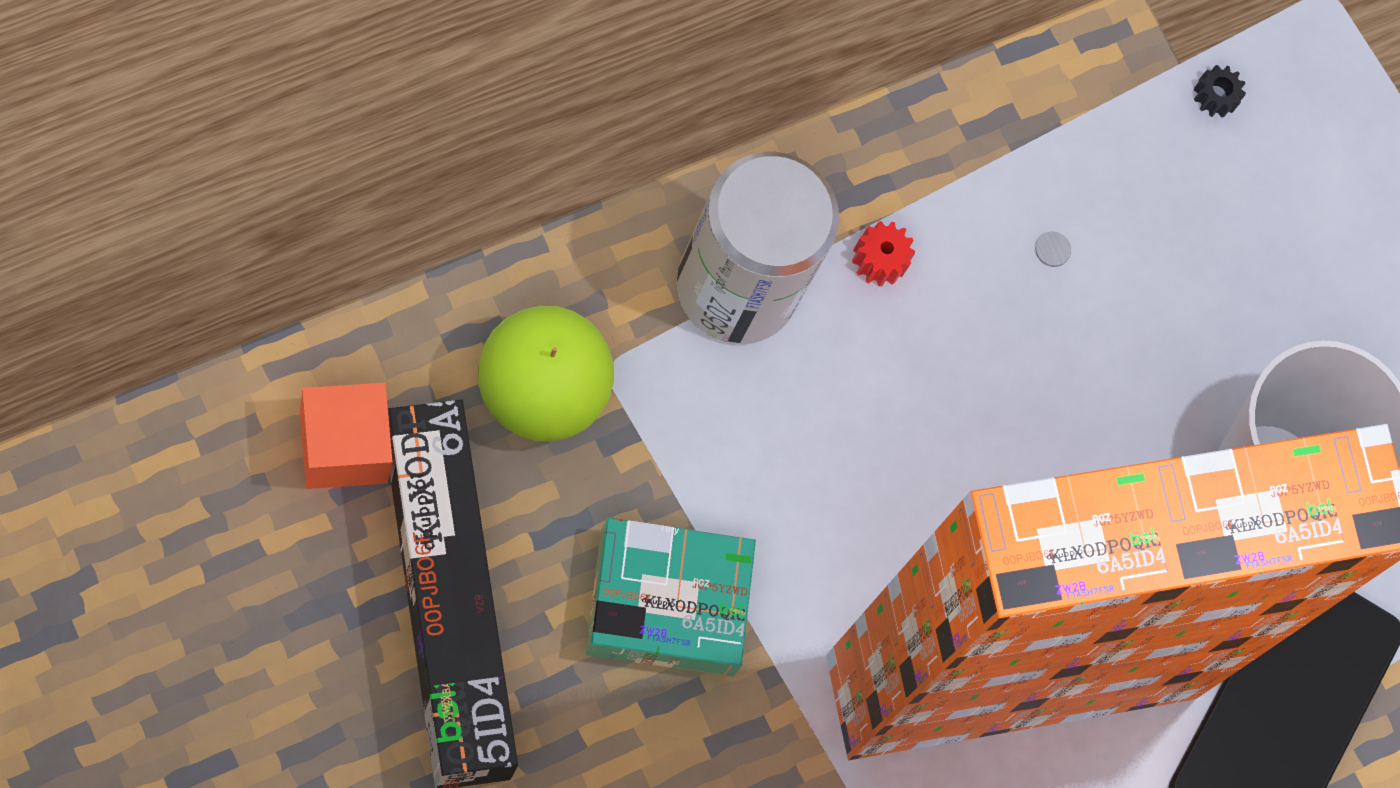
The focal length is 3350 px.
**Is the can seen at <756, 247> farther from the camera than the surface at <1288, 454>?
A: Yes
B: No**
A

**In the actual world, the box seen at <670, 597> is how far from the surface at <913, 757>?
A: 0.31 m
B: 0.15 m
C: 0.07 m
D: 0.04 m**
B

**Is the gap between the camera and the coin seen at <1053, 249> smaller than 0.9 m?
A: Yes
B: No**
B

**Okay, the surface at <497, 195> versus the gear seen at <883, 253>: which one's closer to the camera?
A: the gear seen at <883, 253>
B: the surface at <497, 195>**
A

